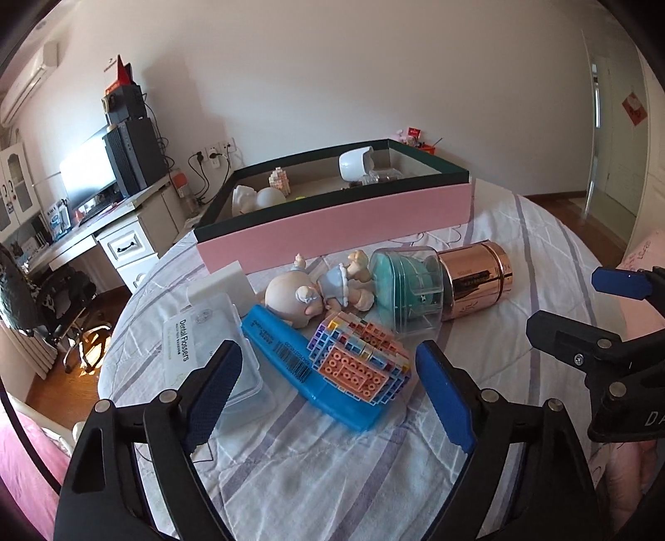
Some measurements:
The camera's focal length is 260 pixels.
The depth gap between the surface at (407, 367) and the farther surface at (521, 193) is one hundred fifty-six centimetres.
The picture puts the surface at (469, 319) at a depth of fifteen centimetres.
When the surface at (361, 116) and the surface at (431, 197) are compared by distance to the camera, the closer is the surface at (431, 197).
